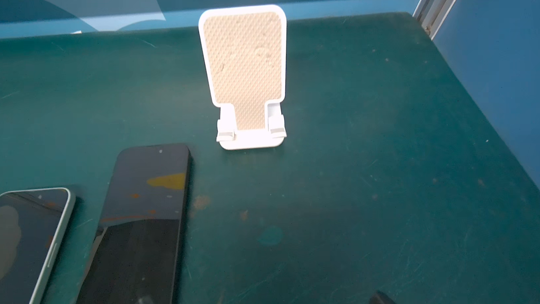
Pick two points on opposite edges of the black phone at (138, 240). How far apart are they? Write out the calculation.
Actual size ≈ 7.4 cm
Endpoints: (95, 233), (181, 247)
Size in pixels = √((181 - 95)² + (247 - 233)²) = 87 px
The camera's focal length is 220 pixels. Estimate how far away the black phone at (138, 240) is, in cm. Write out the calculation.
Distance from the camera = focal length · actual size / size in pixels = 220 · 7.4 / 87 = 18.7 cm
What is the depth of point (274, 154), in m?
0.222
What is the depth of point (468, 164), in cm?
20.8
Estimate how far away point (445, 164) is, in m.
0.209
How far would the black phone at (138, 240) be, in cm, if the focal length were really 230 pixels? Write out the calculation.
Distance from the camera = focal length · actual size / size in pixels = 230 · 7.4 / 87 = 19.6 cm
